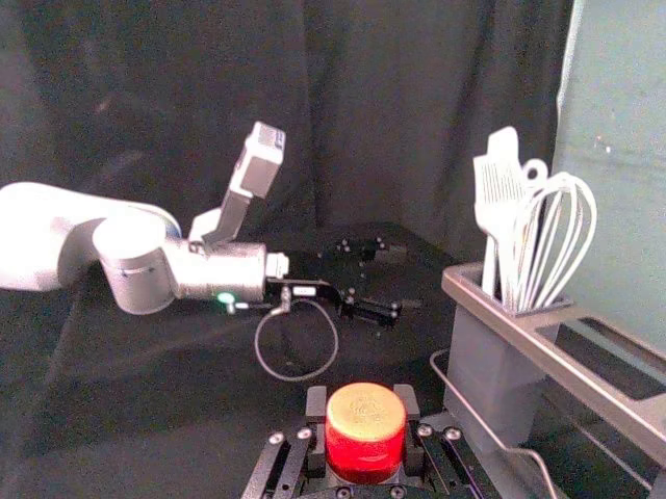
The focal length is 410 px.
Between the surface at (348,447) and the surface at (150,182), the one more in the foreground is the surface at (348,447).
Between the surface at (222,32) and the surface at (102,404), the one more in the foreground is the surface at (102,404).
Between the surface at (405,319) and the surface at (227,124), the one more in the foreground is the surface at (405,319).
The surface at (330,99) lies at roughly seven hundred forty-seven millimetres from the camera.
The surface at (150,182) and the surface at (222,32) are two hundred eighty-three millimetres apart.
